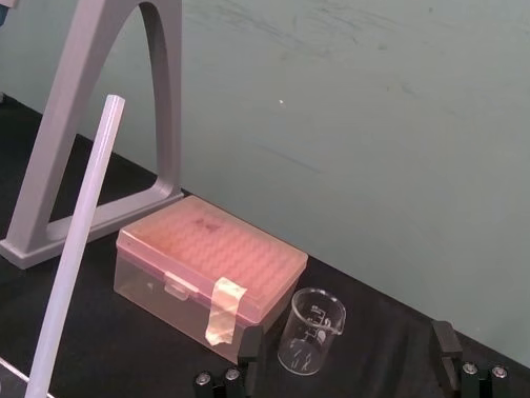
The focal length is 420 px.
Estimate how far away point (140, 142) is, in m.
0.806
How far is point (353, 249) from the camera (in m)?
0.719
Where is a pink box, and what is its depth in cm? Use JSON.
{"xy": [187, 255], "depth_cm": 28.6}
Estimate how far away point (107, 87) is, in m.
0.795
